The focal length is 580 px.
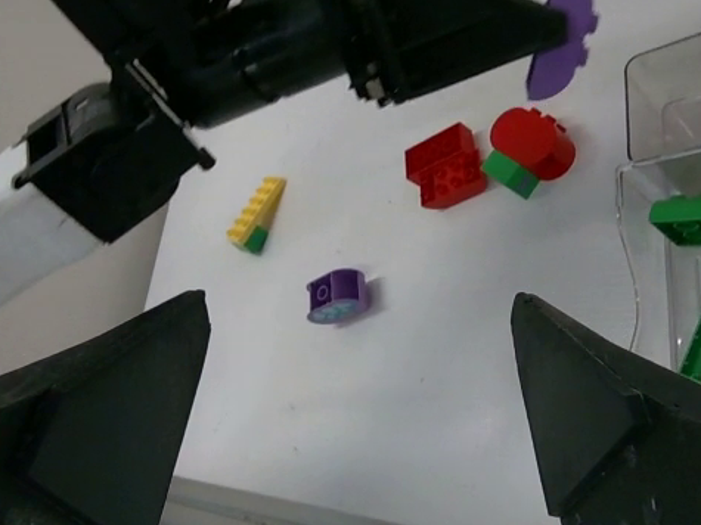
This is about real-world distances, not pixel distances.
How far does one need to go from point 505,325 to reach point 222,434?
1.209ft

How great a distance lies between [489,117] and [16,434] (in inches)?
18.83

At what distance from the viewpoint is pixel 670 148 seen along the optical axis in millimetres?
372

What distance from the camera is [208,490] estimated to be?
64.6 centimetres

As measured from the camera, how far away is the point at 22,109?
87.9cm

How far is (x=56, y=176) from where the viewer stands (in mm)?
294

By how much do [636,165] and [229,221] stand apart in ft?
1.86

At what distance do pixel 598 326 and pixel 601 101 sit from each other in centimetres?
17.2

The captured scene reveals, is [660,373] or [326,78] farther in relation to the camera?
[326,78]

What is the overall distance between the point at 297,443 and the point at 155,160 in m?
0.34

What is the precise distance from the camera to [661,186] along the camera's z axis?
33.4 centimetres

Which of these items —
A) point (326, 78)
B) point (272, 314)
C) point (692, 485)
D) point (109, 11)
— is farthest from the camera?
point (272, 314)

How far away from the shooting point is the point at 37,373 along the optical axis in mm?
95

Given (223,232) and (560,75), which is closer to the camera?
(560,75)

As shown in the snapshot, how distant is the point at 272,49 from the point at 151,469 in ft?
0.73

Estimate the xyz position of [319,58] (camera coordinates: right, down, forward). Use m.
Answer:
(-0.016, -0.103, 0.287)

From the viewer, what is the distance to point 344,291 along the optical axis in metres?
0.52

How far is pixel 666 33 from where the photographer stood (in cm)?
39.7

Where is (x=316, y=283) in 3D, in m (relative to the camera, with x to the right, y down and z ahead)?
(-0.031, 0.019, 0.545)

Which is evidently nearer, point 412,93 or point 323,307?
point 412,93

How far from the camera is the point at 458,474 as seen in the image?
0.42 meters

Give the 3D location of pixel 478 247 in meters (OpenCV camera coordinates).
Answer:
(0.105, -0.013, 0.468)

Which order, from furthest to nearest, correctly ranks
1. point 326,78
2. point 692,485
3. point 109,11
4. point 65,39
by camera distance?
point 65,39, point 326,78, point 109,11, point 692,485
